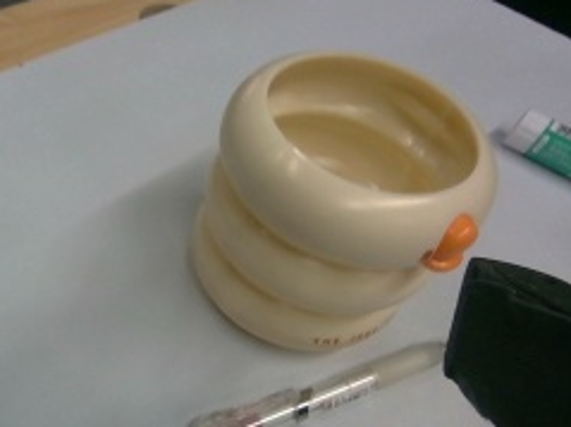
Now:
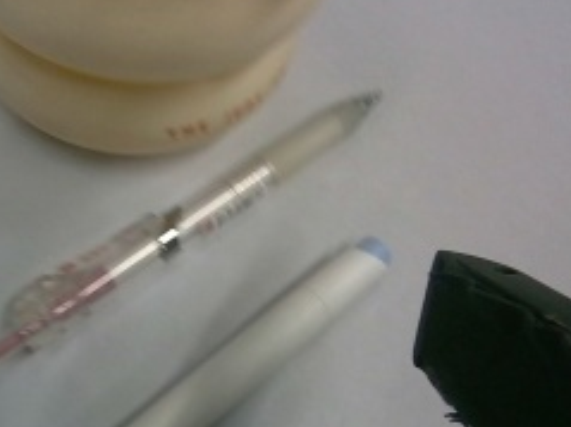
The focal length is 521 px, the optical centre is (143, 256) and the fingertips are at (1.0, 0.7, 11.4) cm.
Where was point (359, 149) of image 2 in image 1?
[440, 377]
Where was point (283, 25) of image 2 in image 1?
[398, 298]
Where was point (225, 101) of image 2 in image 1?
[352, 329]
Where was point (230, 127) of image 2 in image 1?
[350, 345]
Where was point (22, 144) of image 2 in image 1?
[211, 320]
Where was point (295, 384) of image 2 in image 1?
out of view
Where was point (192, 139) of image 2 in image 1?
[326, 347]
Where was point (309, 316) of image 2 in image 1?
out of view
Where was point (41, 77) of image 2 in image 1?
[244, 290]
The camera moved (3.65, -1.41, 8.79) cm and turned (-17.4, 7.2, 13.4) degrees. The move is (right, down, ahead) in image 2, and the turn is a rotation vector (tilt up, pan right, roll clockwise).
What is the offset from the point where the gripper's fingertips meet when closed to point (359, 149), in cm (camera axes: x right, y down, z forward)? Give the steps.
Same point in image 1: (440, 377)
Lens distortion: small
Corrected for the turn = (440, 377) rotated by (17.4, -7.2, -13.4) degrees = (358, 156)
Parallax in y = 156 - 149 = 7 px, too small to triangulate
Depth: about 17.1 cm
Right of the camera = (x - centre x) * depth / focal length = (359 - 143) * 17.1 / 521 = 7.1 cm
Down from the camera = (y - centre y) * depth / focal length = (149 - 256) * 17.1 / 521 = -3.5 cm
From the fingertips = (right, down, depth) - fingertips = (7.1, -3.5, 17.1) - (1.0, 0.7, 11.4) = (6.1, -4.2, 5.7) cm
Between the fingers? no
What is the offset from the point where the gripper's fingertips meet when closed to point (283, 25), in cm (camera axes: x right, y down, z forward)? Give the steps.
Same point in image 1: (398, 298)
Lens distortion: small
Corrected for the turn = (398, 298) rotated by (17.4, -7.2, -13.4) degrees = (313, 88)
Parallax in y = 88 - 25 = 63 px
Pixels from centre = 88 - 256 = -168 px
Depth = (focal length * move down - pixels from centre * move ahead) / parallax = (521 * (-1.41) - (-168) * 8.79) / 63 = (-734.61 - (-1476.72)) / 63 = 742.11 / 63 = 11.8 cm
Right of the camera = (x - centre x) * depth / focal length = (283 - 143) * 11.8 / 521 = 3.2 cm
Down from the camera = (y - centre y) * depth / focal length = (25 - 256) * 11.8 / 521 = -5.2 cm
From the fingertips = (right, down, depth) - fingertips = (3.2, -5.2, 11.8) - (1.0, 0.7, 11.4) = (2.2, -5.9, 0.4) cm
Between the fingers? no
